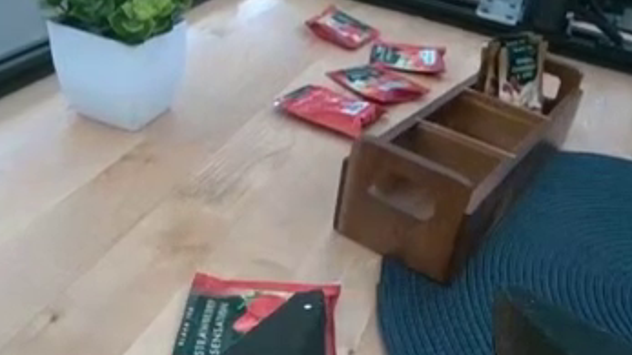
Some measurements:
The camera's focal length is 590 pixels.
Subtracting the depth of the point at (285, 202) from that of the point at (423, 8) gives 0.351 metres.
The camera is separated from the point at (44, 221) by 0.334 metres.
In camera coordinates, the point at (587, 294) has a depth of 0.338 metres.
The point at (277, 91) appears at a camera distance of 0.503 metres.
